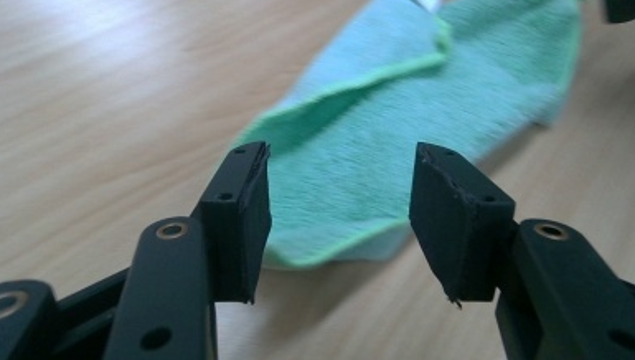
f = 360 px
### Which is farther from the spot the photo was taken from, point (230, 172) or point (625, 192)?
point (625, 192)

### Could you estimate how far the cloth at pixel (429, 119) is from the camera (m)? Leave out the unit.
0.196

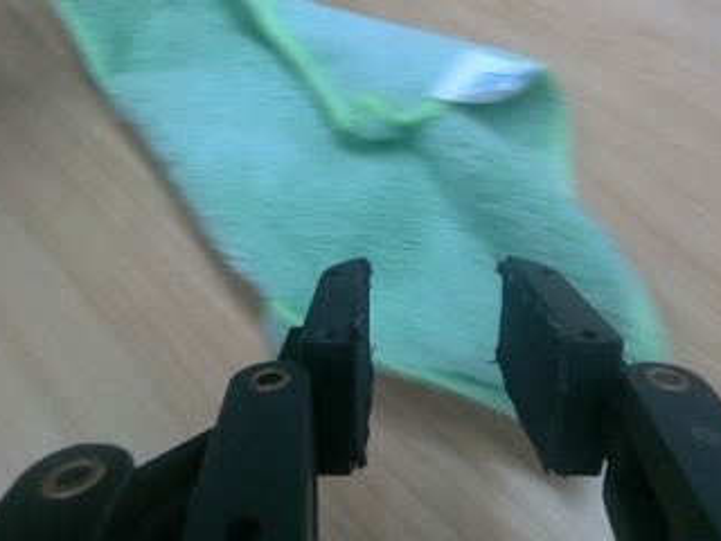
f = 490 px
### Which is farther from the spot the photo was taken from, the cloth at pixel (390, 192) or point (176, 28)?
point (176, 28)

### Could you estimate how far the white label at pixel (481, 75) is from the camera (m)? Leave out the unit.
0.184

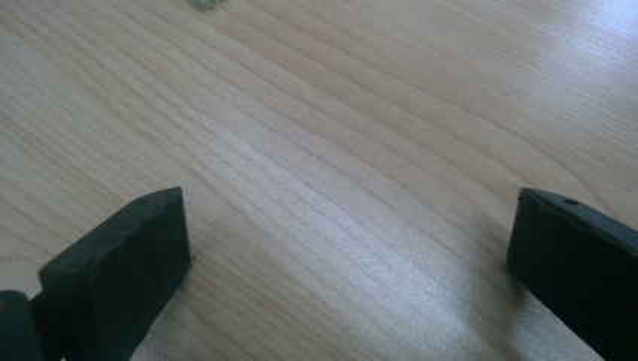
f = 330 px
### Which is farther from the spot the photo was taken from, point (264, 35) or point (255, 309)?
point (264, 35)

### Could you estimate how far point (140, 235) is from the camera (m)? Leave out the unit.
0.065

